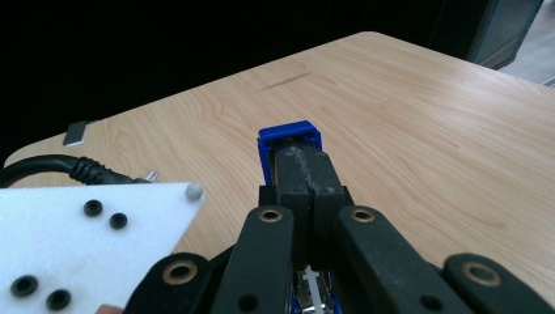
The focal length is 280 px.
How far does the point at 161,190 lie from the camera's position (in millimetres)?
88

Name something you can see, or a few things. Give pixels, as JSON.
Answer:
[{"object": "raised blue cover", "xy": [288, 140]}]

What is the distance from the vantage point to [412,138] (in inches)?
11.68

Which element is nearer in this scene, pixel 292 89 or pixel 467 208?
pixel 467 208

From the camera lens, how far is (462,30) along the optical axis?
119.2 centimetres

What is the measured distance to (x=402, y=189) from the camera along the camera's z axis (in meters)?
0.25

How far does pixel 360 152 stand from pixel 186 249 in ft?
0.61

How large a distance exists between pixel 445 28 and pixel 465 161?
1.22 metres

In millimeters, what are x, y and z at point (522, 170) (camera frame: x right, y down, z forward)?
(220, 12, 251)

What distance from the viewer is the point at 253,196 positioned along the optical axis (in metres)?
0.26

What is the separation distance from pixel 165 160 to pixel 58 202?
0.800 feet

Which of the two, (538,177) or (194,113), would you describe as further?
(194,113)

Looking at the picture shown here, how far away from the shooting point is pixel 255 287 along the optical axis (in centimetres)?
4.9

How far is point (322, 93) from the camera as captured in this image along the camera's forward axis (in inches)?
15.02

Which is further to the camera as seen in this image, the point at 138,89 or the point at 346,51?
the point at 138,89

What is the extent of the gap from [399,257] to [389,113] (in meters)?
0.30

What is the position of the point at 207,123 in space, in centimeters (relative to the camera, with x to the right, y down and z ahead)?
(-8.5, -4.2, 35.2)

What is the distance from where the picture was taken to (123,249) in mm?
73
